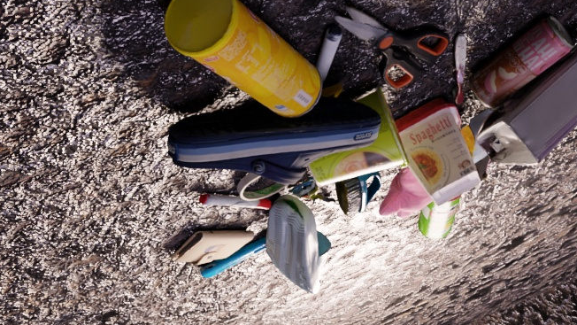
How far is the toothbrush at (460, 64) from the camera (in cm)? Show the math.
Edge pixels: (461, 33), (459, 105)
Physical size parallel to the image plane: about 9.9 cm
Size in the image = sqrt((461 - 459)^2 + (105 - 33)^2) = 72 px
Focal length: about 810 px
Depth = focal length * physical size / size in the image = 810 * 9.9 / 72 = 111.4 cm
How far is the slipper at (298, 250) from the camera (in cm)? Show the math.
Edge pixels: (288, 194), (309, 293)
Physical size parallel to the image plane: about 16.4 cm
Size in the image = sqrt((309 - 288)^2 + (293 - 194)^2) = 101 px
Depth = focal length * physical size / size in the image = 810 * 16.4 / 101 = 131.5 cm
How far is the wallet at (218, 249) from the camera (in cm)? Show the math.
Edge pixels: (172, 257), (255, 235)
Physical size parallel to the image plane: about 13.4 cm
Size in the image = sqrt((255 - 172)^2 + (257 - 235)^2) = 86 px
Depth = focal length * physical size / size in the image = 810 * 13.4 / 86 = 126.2 cm
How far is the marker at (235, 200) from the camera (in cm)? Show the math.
Edge pixels: (198, 199), (272, 204)
Physical size parallel to the image plane: about 10.6 cm
Size in the image = sqrt((272 - 198)^2 + (204 - 199)^2) = 74 px
Depth = focal length * physical size / size in the image = 810 * 10.6 / 74 = 116.0 cm
